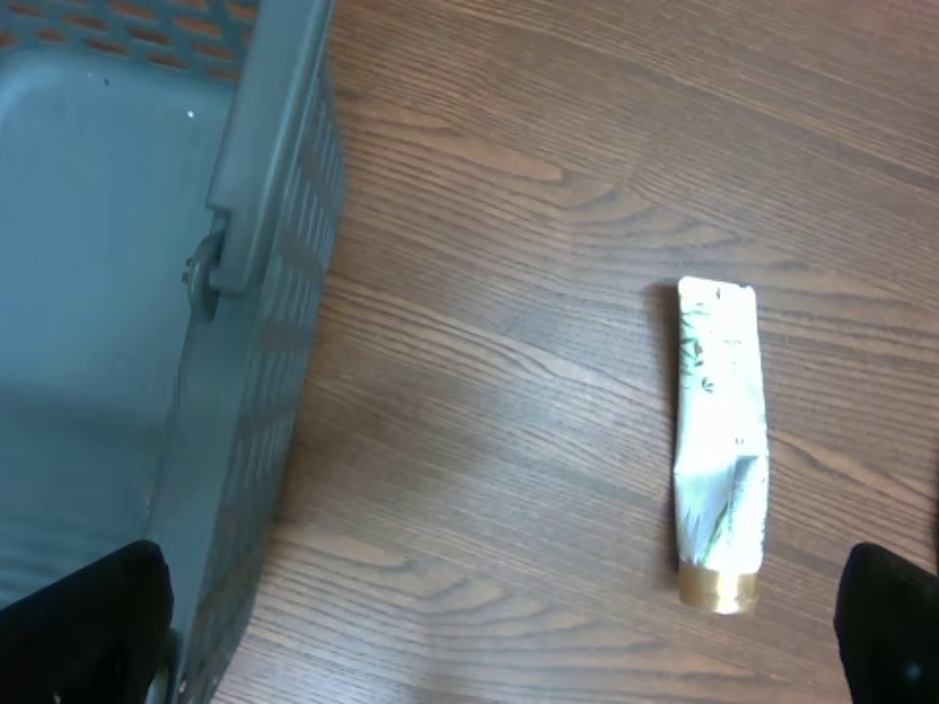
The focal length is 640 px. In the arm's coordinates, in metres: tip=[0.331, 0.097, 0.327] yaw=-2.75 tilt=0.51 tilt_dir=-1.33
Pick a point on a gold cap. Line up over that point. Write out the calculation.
Gold cap: at (718, 593)
Where the gripper would land: (450, 425)
Offset right in the picture ~ 0.166 m
Offset up in the picture ~ -0.101 m
Picture right, in the arm's axes = (cos(yaw), sin(yaw)) = (cos(-2.75), sin(-2.75)) = (-0.924, -0.382)
Picture up, in the arm's axes = (-sin(yaw), cos(yaw)) = (0.382, -0.924)
Move = offset right * picture right + offset up * picture up = 0.166 * (-0.924, -0.382) + (-0.101) * (0.382, -0.924) = (-0.192, 0.030) m
Goal = tip + move = (0.331, 0.097) + (-0.192, 0.030) = (0.139, 0.127) m
Distance to move = sqrt((-0.192)**2 + 0.030**2) = 0.194 m
Lined up to begin with (within 0.02 m)? 0.194 >= 0.02, so no
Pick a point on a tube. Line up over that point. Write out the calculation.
Tube: at (722, 433)
Where the gripper would land: (450, 425)
Offset right in the picture ~ 0.171 m
Offset up in the picture ~ -0.002 m
Picture right, in the arm's axes = (cos(yaw), sin(yaw)) = (cos(-2.75), sin(-2.75)) = (-0.924, -0.382)
Picture up, in the arm's axes = (-sin(yaw), cos(yaw)) = (0.382, -0.924)
Move = offset right * picture right + offset up * picture up = 0.171 * (-0.924, -0.382) + (-0.002) * (0.382, -0.924) = (-0.159, -0.063) m
Goal = tip + move = (0.331, 0.097) + (-0.159, -0.063) = (0.172, 0.034) m
Distance to move = sqrt((-0.159)**2 + (-0.063)**2) = 0.171 m
Lined up to begin with (within 0.02 m)? 0.171 >= 0.02, so no
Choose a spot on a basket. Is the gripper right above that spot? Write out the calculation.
Basket: at (106, 155)
Where the gripper would land: (450, 425)
Offset right in the picture ~ -0.223 m
Offset up in the picture ~ 0.173 m
Picture right, in the arm's axes = (cos(yaw), sin(yaw)) = (cos(-2.75), sin(-2.75)) = (-0.924, -0.382)
Picture up, in the arm's axes = (-sin(yaw), cos(yaw)) = (0.382, -0.924)
Move = offset right * picture right + offset up * picture up = -0.223 * (-0.924, -0.382) + 0.173 * (0.382, -0.924) = (0.272, -0.075) m
Goal = tip + move = (0.331, 0.097) + (0.272, -0.075) = (0.603, 0.022) m
Distance to move = sqrt(0.272**2 + (-0.075)**2) = 0.282 m
Lined up (within 0.02 m)? 0.282 >= 0.02, so no
